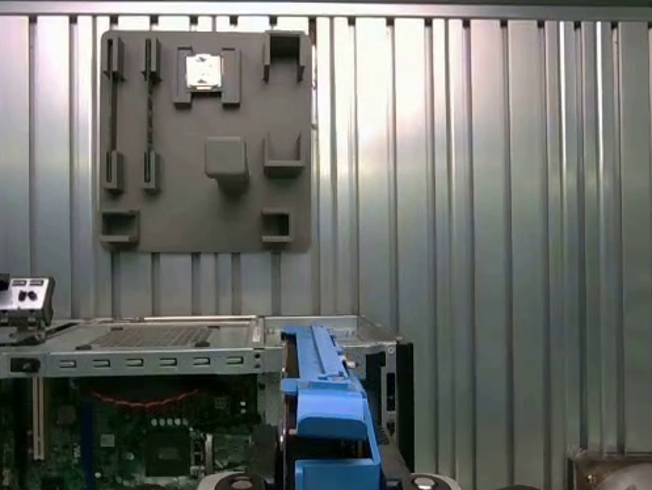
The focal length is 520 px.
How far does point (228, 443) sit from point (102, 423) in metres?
0.122

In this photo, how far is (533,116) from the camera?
55.4 cm

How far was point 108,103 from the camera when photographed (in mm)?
489

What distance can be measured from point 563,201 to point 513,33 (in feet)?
0.601

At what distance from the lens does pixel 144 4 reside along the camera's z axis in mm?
508

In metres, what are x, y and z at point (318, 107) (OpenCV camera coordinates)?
(-0.009, -0.140, 0.528)

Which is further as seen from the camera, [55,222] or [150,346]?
[55,222]

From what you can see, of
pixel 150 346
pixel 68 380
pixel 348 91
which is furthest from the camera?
pixel 348 91

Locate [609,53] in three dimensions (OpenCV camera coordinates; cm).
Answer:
(29.9, -20.3, 56.6)

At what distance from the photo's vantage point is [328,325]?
1.635 feet

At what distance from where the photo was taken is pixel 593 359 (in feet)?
1.829

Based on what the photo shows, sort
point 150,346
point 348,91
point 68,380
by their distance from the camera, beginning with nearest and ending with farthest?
point 150,346 → point 68,380 → point 348,91

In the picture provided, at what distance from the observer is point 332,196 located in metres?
0.531

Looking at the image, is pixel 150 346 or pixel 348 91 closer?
pixel 150 346

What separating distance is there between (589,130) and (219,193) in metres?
0.391

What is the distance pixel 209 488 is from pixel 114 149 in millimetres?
442

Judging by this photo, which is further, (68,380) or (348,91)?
(348,91)

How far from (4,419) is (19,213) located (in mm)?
198

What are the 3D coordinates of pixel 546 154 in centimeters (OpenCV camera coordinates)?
(22.9, -9.4, 55.6)

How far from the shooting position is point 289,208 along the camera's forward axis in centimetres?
47.3

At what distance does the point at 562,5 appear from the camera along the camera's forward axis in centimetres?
55.8

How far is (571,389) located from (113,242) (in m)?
0.483

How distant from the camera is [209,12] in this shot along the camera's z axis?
0.515m
